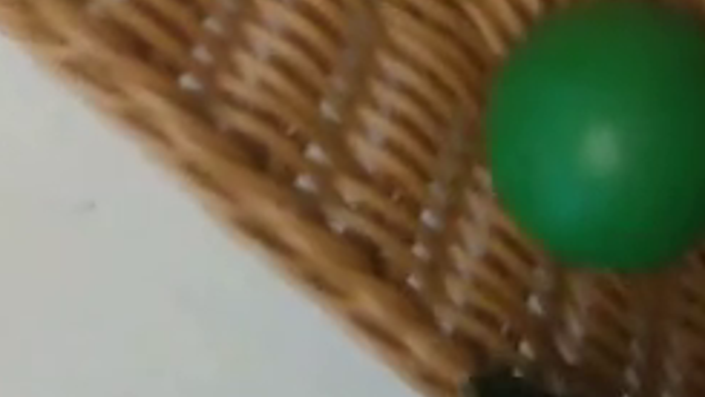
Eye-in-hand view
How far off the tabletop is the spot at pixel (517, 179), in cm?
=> It's 5.2 centimeters up.
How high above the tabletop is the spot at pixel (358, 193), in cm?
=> It's 5.4 centimeters up.
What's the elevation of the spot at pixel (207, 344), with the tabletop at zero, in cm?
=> Its height is 0.0 centimeters.
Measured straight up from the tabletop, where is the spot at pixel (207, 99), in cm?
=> It's 6.0 centimeters up.
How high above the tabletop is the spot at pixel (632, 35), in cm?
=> Its height is 4.1 centimeters.
